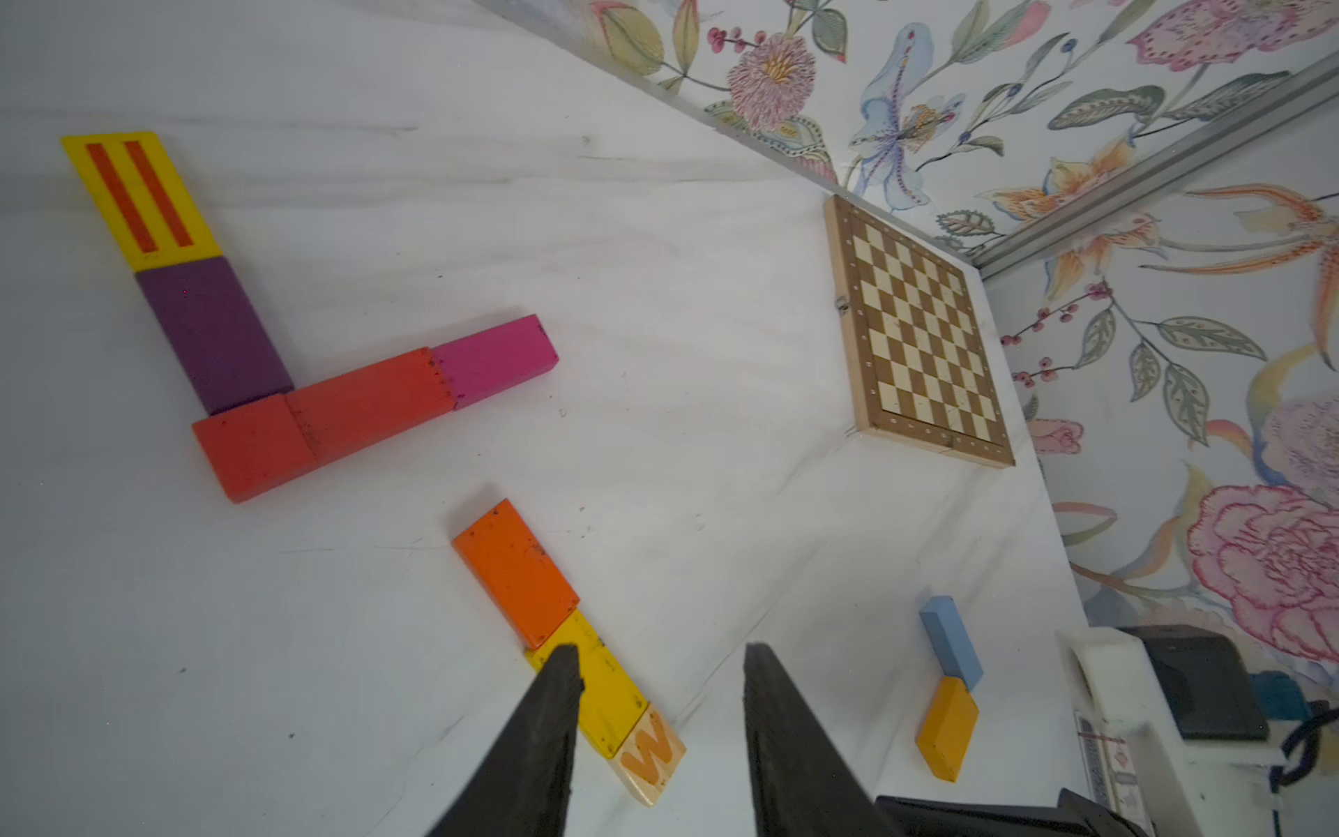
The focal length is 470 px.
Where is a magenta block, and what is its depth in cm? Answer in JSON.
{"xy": [496, 358], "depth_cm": 24.3}
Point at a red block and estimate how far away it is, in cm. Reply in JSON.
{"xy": [370, 398], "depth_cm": 20.7}
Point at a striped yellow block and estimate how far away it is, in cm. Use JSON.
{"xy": [138, 196], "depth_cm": 18.7}
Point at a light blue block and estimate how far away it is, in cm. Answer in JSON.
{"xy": [950, 640], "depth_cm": 36.5}
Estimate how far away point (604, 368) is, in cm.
29.3
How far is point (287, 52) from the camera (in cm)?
25.0
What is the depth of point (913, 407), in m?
0.440
